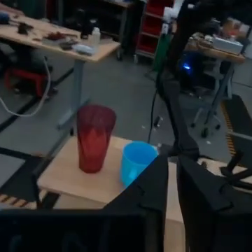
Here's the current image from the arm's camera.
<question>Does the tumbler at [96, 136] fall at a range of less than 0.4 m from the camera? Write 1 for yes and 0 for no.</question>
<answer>0</answer>
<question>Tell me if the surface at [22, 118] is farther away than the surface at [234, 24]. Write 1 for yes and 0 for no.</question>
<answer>0</answer>
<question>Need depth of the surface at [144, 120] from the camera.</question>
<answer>2.89 m</answer>
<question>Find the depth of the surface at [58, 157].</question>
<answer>0.63 m</answer>
